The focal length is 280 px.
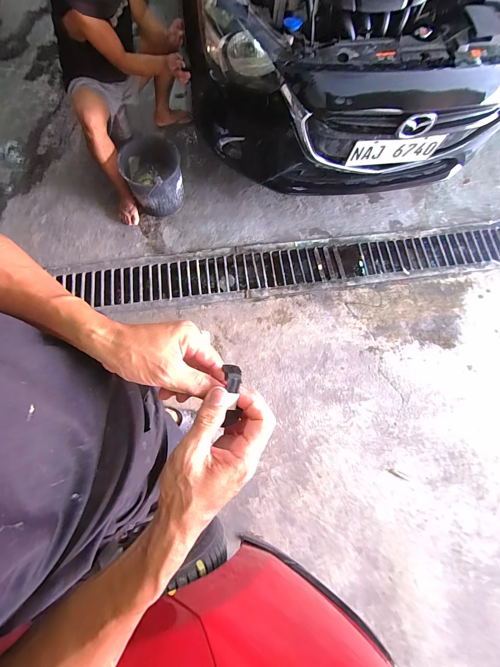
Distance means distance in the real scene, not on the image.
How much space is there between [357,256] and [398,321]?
46.9cm

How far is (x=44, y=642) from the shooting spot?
10.48 inches

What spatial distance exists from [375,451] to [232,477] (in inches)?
52.34

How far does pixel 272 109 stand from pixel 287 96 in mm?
81

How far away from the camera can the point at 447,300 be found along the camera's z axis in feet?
5.437

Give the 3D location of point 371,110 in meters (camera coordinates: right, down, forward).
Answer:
(0.445, -0.835, 0.983)

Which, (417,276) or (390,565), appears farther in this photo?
(417,276)

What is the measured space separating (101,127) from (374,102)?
3.889ft

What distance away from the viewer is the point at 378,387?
146.8 centimetres

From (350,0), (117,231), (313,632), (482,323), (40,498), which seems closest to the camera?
(40,498)

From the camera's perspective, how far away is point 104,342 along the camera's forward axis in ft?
0.874

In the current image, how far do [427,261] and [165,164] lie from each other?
1.704m

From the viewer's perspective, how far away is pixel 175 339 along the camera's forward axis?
28.5 cm

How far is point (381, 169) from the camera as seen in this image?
1.360m

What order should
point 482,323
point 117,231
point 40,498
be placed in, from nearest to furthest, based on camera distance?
point 40,498 < point 117,231 < point 482,323

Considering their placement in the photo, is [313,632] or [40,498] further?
[313,632]

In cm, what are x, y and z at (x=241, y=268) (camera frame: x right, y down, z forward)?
(-6.4, -40.7, 162.5)

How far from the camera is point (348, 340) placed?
4.874 feet

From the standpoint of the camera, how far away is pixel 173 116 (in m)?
1.633

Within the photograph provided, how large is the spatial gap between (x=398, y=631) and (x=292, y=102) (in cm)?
209.8

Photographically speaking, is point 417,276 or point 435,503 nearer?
point 435,503

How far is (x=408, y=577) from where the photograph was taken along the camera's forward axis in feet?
4.377

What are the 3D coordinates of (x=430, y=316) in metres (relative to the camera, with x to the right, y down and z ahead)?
(0.952, -0.121, 1.591)
